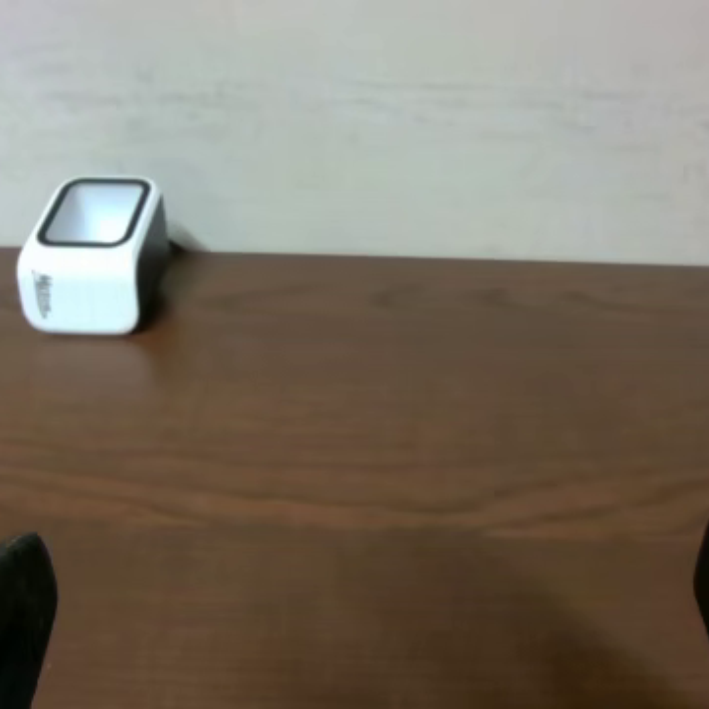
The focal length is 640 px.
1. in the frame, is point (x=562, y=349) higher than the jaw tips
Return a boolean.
true
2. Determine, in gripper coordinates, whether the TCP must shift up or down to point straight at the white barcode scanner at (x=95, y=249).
down
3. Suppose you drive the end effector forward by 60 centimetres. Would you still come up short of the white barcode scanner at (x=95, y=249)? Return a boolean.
false
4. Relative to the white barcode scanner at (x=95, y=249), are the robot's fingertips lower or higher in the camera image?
lower
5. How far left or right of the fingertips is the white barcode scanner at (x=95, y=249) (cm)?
left 19.5 centimetres
